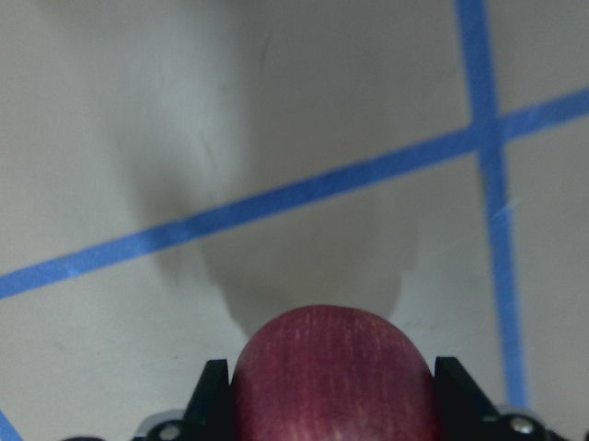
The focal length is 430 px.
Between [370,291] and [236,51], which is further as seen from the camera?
[370,291]

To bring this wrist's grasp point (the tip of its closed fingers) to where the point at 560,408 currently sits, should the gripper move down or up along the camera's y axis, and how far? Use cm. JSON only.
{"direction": "down", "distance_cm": 3.7}

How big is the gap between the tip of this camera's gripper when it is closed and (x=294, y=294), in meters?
0.037

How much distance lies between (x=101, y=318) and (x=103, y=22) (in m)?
0.117

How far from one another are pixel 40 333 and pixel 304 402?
0.426ft

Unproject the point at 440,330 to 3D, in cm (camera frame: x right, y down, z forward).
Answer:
(6.5, 4.9, 19.4)

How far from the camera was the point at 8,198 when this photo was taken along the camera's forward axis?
16.0 cm

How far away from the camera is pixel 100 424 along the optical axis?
20.5 cm

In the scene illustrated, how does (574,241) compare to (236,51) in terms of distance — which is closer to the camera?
(236,51)

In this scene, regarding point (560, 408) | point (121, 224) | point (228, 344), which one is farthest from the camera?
point (560, 408)

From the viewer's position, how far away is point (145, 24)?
140 mm

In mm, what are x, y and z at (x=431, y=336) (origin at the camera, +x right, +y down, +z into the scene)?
(61, 52, 195)

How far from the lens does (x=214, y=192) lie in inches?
6.44

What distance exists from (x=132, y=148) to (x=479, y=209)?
13.6cm

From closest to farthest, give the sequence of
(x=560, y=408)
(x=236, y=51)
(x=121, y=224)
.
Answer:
(x=236, y=51) < (x=121, y=224) < (x=560, y=408)

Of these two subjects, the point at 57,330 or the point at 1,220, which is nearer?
the point at 1,220

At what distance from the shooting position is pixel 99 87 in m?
0.146

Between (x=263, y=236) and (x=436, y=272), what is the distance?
0.076 m

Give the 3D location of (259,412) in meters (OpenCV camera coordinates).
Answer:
(-0.011, 0.055, 0.124)

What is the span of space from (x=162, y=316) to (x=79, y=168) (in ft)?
0.228

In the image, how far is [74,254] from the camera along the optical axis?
0.171 metres

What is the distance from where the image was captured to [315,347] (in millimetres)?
136

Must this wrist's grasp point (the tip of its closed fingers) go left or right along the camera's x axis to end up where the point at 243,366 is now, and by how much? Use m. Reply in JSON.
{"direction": "left", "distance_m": 0.031}

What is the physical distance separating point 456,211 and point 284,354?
0.090m

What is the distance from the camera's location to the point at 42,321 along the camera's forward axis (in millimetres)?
182

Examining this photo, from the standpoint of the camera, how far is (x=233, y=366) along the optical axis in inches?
7.66

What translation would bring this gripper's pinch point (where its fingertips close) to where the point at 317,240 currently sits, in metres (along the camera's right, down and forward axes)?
(-0.004, -0.050, 0.014)
